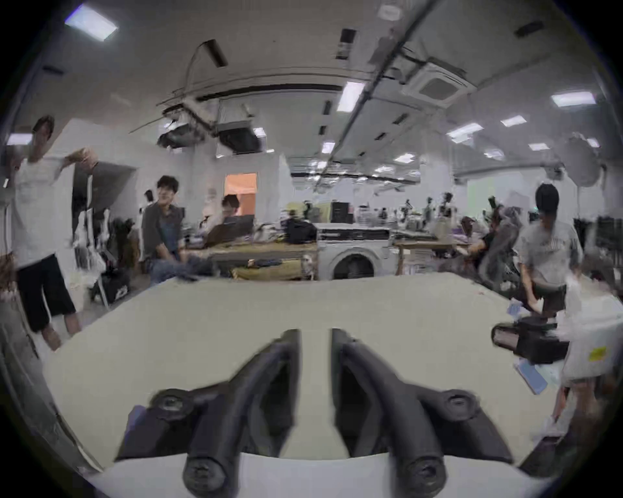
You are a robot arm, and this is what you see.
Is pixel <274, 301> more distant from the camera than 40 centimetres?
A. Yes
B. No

A

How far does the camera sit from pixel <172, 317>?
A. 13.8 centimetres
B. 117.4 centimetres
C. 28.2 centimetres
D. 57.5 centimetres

D

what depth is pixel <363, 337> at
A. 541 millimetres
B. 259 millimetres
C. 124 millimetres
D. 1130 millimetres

A

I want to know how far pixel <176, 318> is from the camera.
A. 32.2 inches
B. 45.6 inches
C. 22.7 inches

C

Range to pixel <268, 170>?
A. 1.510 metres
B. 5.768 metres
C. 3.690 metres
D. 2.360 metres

B

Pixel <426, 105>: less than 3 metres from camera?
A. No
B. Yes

A

